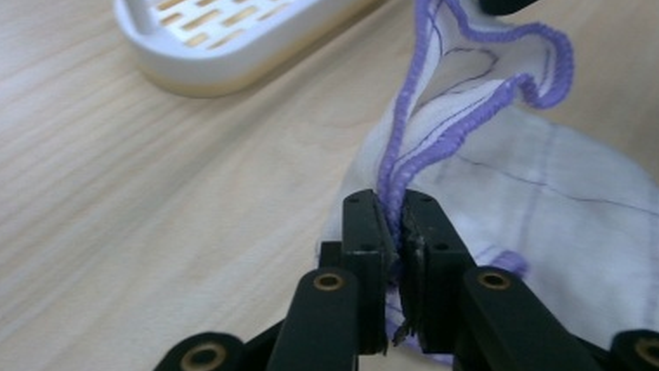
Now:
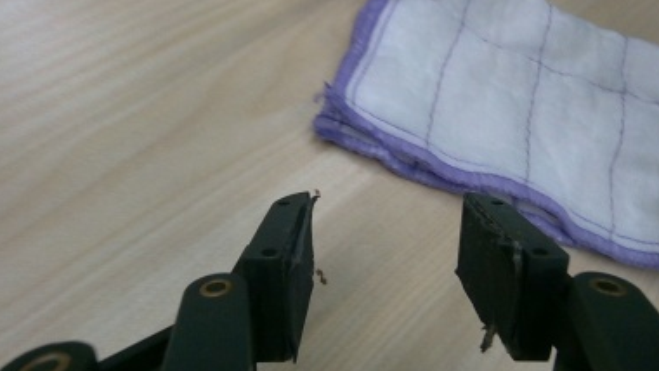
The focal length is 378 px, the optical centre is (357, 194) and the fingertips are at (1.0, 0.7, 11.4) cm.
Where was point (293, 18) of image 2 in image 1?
[231, 145]
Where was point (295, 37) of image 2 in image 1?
[235, 169]
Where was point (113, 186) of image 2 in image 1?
out of view
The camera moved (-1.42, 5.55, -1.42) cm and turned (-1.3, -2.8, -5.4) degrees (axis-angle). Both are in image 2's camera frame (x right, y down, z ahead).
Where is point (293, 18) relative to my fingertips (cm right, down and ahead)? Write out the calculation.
Match in image 1: (231, 145)
Lens distortion: small
Corrected for the turn = (231, 145) rotated by (1.3, 2.8, 5.4) degrees = (256, 126)
Disparity in y = 126 - 18 = 108 px
Pixels from centre = 126 - 194 = -68 px
Depth = (focal length × move down - pixels from centre × move ahead) / disparity = (378 × 5.55 - (-68) × (-1.42)) / 108 = (2097.9 - 96.56) / 108 = 2001.34 / 108 = 18.5 cm
Right of the camera = (x - centre x) × depth / focal length = (293 - 357) × 18.5 / 378 = -3.1 cm
Down from the camera = (y - centre y) × depth / focal length = (18 - 194) × 18.5 / 378 = -8.6 cm
Offset = (right, down, depth) - fingertips = (-3.1, -8.6, 18.5) - (1.0, 0.7, 11.4) = (-4.1, -9.3, 7.1) cm
Would closing now pinch that exact spot? no
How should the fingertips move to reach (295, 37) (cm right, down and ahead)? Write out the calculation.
Match in image 1: (235, 169)
Lens distortion: small
Corrected for the turn = (235, 169) rotated by (1.3, 2.8, 5.4) degrees = (258, 150)
Disparity in y = 150 - 37 = 113 px
Pixels from centre = 150 - 194 = -44 px
Depth = (focal length × move down - pixels from centre × move ahead) / disparity = (378 × 5.55 - (-44) × (-1.42)) / 113 = (2097.9 - 62.48) / 113 = 2035.42 / 113 = 18.0 cm
Right of the camera = (x - centre x) × depth / focal length = (295 - 357) × 18.0 / 378 = -3.0 cm
Down from the camera = (y - centre y) × depth / focal length = (37 - 194) × 18.0 / 378 = -7.5 cm
Offset = (right, down, depth) - fingertips = (-3.0, -7.5, 18.0) - (1.0, 0.7, 11.4) = (-4.0, -8.2, 6.6) cm
Would closing now pinch that exact spot? no
